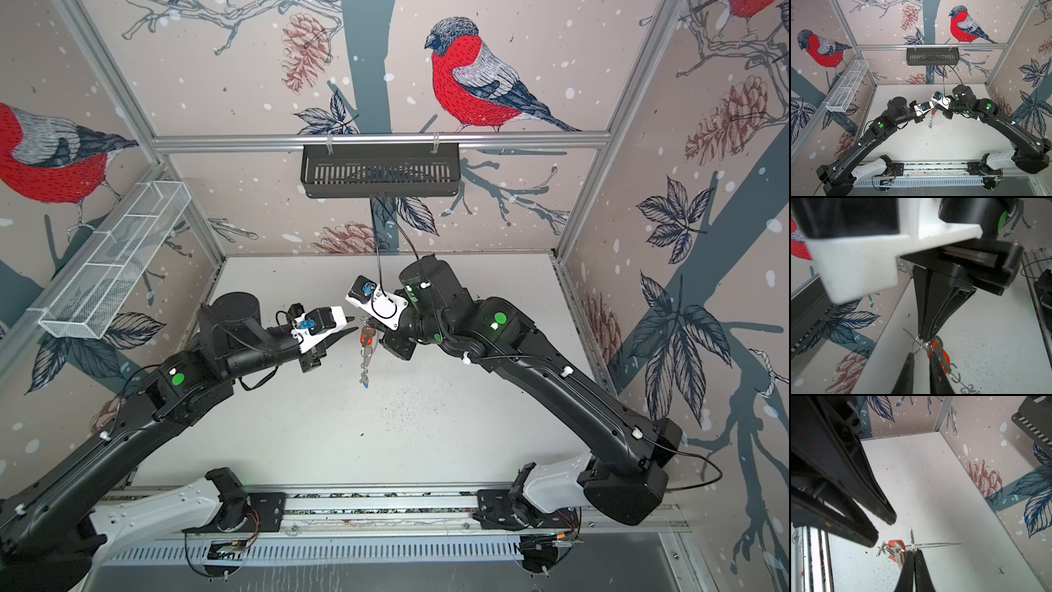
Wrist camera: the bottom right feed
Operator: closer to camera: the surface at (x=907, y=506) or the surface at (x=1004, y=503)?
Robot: The surface at (x=907, y=506) is closer to the camera.
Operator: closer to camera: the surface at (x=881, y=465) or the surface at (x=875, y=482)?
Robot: The surface at (x=875, y=482) is closer to the camera.
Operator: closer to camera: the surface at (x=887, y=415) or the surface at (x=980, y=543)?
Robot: The surface at (x=980, y=543) is closer to the camera.
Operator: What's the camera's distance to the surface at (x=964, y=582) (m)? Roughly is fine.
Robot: Close to 0.42 meters.
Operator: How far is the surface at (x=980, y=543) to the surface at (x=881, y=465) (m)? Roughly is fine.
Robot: About 0.56 meters.
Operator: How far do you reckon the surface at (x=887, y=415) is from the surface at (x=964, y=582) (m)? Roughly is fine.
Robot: Around 0.81 meters, point to point.
